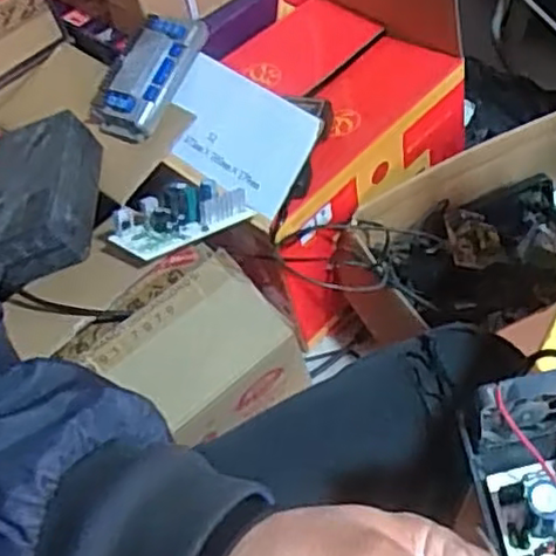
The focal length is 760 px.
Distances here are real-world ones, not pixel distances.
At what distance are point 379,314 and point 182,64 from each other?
0.414 m

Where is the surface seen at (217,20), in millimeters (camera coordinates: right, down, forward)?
(-81, -354, 1031)

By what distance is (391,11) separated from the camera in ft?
3.312

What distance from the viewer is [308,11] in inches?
44.55

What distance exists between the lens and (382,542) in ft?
0.907

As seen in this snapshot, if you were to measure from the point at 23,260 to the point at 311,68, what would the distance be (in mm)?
577

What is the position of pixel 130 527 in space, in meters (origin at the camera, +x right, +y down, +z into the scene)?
(-0.052, 0.091, 0.313)

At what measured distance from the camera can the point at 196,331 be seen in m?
0.781

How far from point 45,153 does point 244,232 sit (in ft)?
0.782

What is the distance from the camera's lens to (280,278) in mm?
931

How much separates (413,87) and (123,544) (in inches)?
35.03

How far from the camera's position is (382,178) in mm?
1003

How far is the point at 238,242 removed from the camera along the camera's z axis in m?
0.924

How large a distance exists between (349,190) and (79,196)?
31.9 centimetres

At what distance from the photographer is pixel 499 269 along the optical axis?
40.54 inches

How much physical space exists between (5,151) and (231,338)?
1.190ft

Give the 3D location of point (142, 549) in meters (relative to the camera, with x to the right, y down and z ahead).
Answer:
(-0.047, 0.099, 0.310)

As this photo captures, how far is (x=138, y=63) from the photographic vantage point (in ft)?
3.057
